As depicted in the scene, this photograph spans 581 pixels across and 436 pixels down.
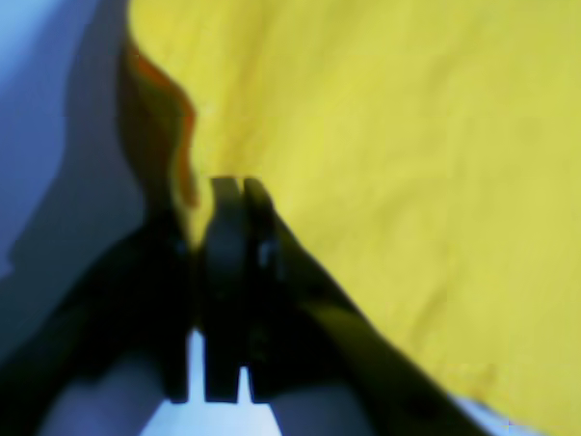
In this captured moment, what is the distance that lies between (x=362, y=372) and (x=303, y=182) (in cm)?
7.5

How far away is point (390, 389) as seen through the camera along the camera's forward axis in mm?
67

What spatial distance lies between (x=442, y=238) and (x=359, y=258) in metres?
0.028

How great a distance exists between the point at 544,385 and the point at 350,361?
12.8cm

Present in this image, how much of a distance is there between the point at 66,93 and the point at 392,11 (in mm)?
93

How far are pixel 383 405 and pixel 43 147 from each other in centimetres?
8.4

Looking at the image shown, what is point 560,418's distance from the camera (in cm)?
17.5

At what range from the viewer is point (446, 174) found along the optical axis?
0.523 feet

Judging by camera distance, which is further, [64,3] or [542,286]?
[542,286]

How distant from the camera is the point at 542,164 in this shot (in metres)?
0.175

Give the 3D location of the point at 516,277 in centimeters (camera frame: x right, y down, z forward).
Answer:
(6.7, 1.8, 16.9)

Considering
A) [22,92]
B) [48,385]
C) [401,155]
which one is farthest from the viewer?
[401,155]

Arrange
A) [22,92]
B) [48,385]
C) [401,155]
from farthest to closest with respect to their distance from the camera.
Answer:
[401,155] → [22,92] → [48,385]

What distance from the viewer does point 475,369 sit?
0.533 feet

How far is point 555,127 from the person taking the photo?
0.584 feet

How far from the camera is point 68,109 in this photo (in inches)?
4.25

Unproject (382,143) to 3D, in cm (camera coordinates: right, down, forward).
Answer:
(2.4, -2.1, 15.0)

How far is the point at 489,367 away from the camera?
0.164m

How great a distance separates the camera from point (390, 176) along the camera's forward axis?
5.94 inches

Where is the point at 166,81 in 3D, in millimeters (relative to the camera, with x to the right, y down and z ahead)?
(-29, -31, 117)

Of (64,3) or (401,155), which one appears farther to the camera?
(401,155)
